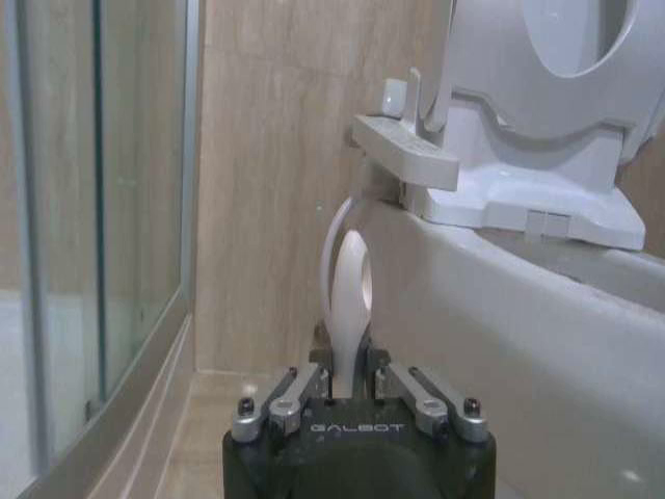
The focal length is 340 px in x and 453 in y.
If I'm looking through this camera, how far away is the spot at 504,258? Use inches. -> approx. 15 inches
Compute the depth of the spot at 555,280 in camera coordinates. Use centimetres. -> approx. 32 centimetres
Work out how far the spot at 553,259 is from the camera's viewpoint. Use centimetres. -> approx. 52 centimetres
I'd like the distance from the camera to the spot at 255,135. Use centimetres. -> approx. 78 centimetres
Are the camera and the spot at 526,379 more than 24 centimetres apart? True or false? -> true
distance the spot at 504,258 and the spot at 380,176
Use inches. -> approx. 12 inches
